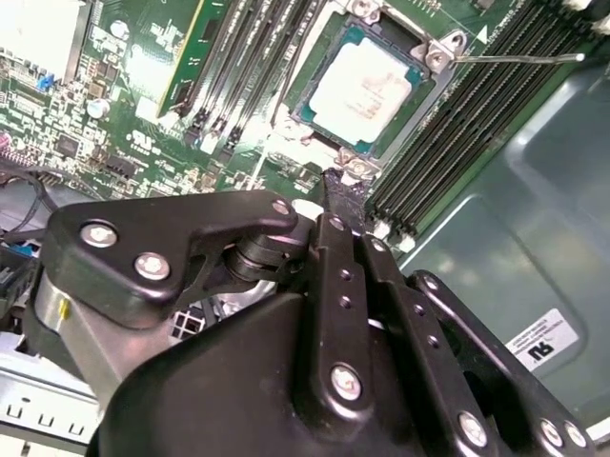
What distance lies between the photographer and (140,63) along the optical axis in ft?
0.647

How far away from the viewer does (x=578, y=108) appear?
0.190 meters

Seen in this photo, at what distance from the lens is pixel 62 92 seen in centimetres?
20.6

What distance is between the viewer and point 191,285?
0.095 metres

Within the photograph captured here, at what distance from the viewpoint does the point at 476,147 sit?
21.8cm

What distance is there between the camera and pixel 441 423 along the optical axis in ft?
0.212

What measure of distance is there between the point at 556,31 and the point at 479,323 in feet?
0.527

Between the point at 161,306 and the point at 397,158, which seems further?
the point at 397,158

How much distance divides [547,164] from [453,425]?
17.3 cm

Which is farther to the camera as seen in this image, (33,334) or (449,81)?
(449,81)

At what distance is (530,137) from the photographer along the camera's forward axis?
21.0 centimetres

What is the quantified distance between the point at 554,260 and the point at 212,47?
187 millimetres

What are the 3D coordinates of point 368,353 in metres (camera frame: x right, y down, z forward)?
(0.012, 0.024, 0.071)

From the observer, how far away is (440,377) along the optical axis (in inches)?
2.91

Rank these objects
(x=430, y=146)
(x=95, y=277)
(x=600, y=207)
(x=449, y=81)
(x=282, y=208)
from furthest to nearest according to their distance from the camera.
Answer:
(x=430, y=146) > (x=449, y=81) > (x=600, y=207) > (x=282, y=208) > (x=95, y=277)

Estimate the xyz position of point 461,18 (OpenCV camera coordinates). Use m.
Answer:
(0.077, -0.102, 0.183)

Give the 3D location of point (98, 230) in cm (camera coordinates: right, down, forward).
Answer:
(-3.9, 0.1, 7.1)

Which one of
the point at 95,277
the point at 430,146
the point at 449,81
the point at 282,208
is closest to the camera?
the point at 95,277

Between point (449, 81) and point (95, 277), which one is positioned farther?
point (449, 81)

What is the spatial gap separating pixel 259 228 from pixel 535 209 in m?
0.148

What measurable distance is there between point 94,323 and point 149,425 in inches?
1.02

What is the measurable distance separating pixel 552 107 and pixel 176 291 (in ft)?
0.725

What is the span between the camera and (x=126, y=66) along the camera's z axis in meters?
0.198
